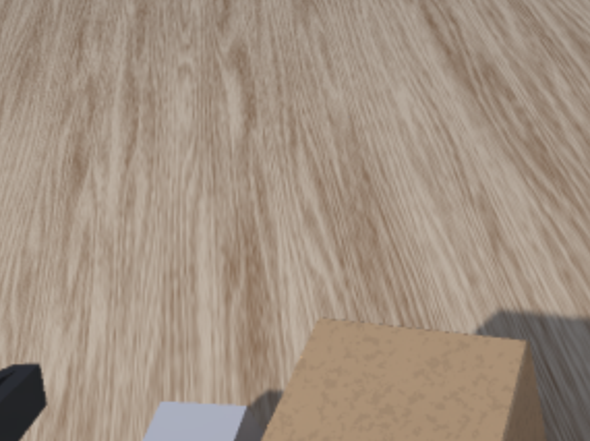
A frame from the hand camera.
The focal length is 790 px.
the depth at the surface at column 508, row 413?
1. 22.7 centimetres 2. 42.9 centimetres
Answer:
1. 22.7 centimetres
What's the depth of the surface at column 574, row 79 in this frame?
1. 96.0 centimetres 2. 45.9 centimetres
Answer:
2. 45.9 centimetres
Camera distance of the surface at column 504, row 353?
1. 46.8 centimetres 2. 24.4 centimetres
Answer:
2. 24.4 centimetres
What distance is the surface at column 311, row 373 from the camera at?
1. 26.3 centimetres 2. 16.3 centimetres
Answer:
1. 26.3 centimetres
